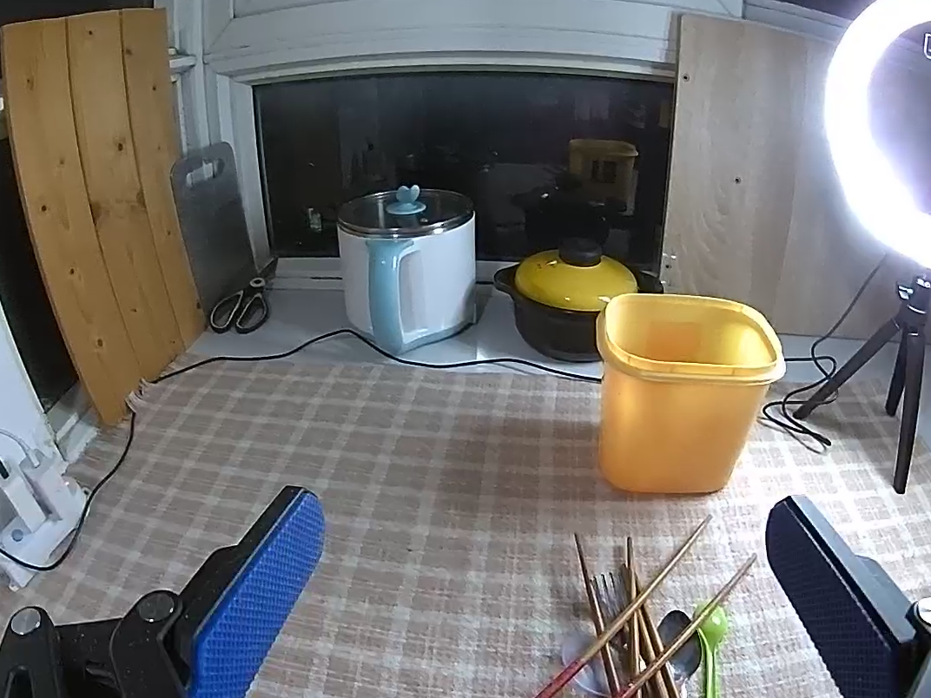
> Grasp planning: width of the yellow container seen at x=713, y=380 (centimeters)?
about 12.3 centimeters
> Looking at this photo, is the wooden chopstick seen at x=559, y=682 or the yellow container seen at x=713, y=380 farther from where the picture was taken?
the yellow container
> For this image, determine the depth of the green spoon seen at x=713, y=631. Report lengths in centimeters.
about 31.6 centimeters
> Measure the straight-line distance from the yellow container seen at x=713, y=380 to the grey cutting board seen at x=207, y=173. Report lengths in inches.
about 26.7 inches
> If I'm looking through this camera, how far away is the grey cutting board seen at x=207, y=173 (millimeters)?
about 604 millimeters
